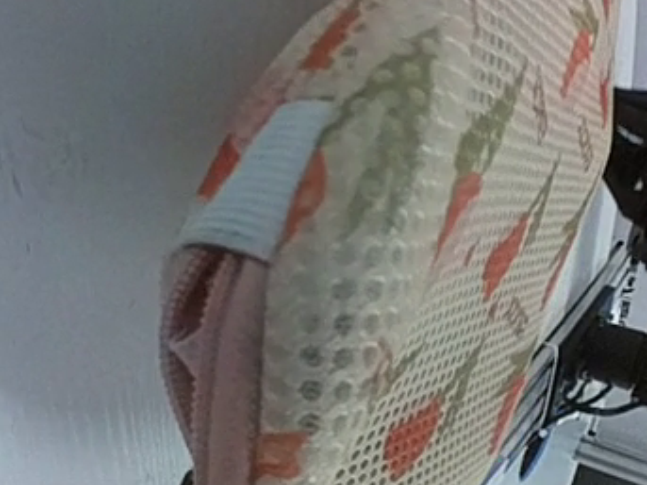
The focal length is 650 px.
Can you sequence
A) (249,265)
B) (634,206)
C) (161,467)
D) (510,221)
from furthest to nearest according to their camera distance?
(634,206) > (161,467) > (510,221) > (249,265)

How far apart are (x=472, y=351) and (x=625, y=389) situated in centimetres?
53.5

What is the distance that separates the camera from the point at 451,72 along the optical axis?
0.324 ft

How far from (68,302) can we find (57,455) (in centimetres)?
4.8

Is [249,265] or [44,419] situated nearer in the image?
[249,265]

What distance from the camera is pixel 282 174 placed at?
3.34 inches

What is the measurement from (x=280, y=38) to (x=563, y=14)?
3.43 inches

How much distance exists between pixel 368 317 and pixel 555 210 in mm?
130

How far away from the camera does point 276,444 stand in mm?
76

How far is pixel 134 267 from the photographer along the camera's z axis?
172 millimetres

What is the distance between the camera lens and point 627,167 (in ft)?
1.065

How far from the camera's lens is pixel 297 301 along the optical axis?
0.079 meters

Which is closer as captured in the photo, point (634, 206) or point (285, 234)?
point (285, 234)

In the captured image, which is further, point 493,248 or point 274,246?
point 493,248

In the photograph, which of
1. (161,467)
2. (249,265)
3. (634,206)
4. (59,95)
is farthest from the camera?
(634,206)

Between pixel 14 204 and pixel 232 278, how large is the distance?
8.4cm

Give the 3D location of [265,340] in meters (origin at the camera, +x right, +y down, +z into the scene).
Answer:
(-0.007, 0.012, 0.078)

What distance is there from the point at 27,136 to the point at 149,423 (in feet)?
0.327

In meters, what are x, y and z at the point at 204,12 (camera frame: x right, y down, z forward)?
(-0.032, -0.064, 0.168)

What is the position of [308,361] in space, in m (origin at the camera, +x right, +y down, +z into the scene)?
(-0.002, 0.014, 0.078)

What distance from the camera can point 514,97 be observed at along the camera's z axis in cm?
14.7

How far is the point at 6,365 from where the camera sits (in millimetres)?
146

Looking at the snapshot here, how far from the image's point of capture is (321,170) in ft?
0.277
